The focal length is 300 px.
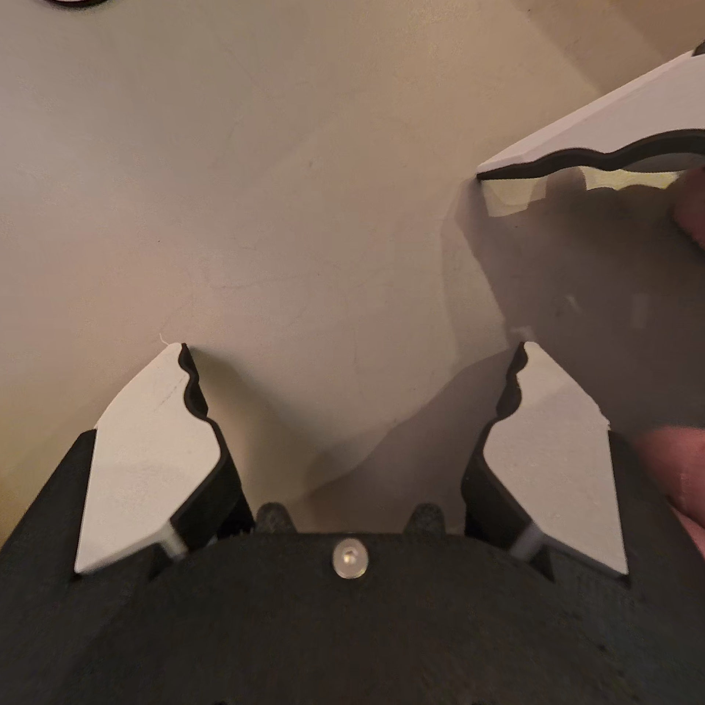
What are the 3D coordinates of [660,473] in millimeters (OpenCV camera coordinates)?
(99, 39, 95)

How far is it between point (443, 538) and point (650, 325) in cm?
15.0

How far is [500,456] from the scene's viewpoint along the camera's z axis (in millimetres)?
69

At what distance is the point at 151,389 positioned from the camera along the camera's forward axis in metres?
0.090

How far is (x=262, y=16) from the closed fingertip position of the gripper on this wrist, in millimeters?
160

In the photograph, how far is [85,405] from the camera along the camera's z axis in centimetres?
13.1

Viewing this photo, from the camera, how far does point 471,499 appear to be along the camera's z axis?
0.072 meters

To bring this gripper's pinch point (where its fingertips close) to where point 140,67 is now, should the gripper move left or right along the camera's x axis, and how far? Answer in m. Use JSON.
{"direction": "left", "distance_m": 0.103}

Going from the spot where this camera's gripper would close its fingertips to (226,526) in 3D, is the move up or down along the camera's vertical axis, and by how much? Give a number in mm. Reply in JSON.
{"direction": "down", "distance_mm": 85}

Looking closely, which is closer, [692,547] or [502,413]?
[692,547]

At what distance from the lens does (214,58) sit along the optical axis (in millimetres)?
143

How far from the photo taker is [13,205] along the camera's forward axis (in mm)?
138

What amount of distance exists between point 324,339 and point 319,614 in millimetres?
101

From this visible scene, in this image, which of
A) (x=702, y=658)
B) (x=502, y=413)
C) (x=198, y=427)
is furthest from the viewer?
(x=502, y=413)

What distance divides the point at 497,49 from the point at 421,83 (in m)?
0.041

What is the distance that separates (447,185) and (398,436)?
4.63 inches

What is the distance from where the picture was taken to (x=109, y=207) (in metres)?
0.138

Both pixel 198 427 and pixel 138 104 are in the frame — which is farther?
pixel 138 104

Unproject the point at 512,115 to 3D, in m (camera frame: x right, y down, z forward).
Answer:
(0.076, -0.112, 0.140)

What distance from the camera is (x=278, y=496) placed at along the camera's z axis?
12.8 centimetres

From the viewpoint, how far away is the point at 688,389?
13.0cm

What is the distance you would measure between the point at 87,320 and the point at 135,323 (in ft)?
0.071

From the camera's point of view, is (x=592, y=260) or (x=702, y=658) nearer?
(x=702, y=658)

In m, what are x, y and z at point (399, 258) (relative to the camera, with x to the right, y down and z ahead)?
(0.022, -0.043, 0.136)

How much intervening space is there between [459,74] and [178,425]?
7.53 inches

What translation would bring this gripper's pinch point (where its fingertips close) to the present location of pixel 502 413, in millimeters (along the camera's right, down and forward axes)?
(49, 31, -45)

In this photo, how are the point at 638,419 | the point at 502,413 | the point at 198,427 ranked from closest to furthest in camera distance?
the point at 198,427
the point at 502,413
the point at 638,419
